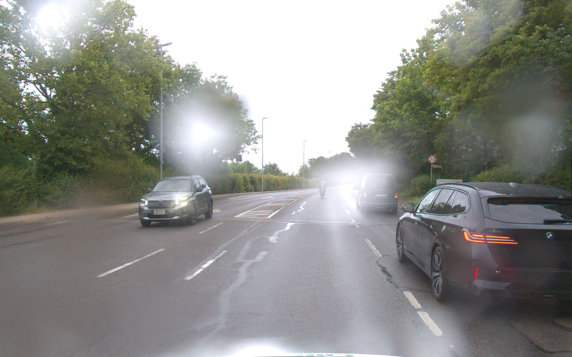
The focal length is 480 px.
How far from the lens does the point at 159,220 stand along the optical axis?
15577mm

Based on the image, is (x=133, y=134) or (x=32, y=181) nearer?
(x=32, y=181)

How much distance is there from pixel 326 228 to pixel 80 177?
1567 cm

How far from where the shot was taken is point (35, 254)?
397 inches

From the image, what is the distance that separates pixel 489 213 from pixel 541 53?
34.1ft

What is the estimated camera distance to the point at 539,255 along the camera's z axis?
4953mm

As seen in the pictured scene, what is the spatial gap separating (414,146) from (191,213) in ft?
84.7

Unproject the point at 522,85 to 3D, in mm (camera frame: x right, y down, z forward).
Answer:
(7776, -2879, 16122)

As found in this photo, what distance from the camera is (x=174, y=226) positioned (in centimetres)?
1543

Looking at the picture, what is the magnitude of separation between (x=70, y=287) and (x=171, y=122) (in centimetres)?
3420

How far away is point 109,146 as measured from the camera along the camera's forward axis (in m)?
31.4

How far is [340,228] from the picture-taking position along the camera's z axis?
15168 millimetres

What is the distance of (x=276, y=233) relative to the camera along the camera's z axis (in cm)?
1396

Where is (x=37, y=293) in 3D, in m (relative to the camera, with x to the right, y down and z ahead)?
(-3.36, 1.49, 6.39)

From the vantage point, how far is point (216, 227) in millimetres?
15118

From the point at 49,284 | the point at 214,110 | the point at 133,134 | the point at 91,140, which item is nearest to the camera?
the point at 49,284

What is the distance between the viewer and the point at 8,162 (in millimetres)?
21551

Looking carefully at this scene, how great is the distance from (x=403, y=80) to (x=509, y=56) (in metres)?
29.0

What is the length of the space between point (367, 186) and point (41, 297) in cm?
1732

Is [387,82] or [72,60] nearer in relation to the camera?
[72,60]

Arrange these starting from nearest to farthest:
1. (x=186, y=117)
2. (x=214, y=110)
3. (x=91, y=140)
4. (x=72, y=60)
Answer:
(x=72, y=60) < (x=91, y=140) < (x=186, y=117) < (x=214, y=110)

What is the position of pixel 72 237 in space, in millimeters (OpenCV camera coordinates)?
(-5960, 1617, 13150)
